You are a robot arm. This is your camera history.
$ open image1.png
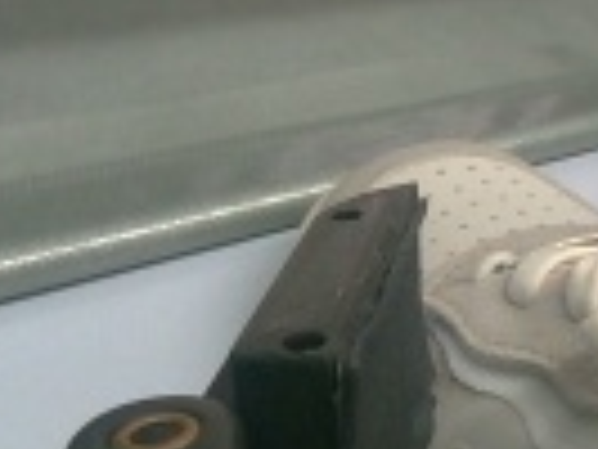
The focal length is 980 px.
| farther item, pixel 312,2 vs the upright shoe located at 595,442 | Pixel 312,2 |
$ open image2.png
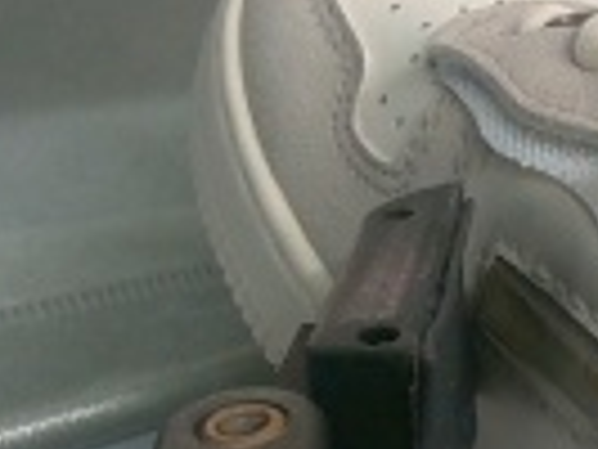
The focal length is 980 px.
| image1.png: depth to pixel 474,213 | 178 mm |
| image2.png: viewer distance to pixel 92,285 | 189 mm |
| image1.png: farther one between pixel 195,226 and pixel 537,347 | Pixel 195,226 |
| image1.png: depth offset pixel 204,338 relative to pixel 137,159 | -31 mm |
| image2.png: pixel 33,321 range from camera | 181 mm |
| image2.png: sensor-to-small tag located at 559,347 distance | 92 mm |
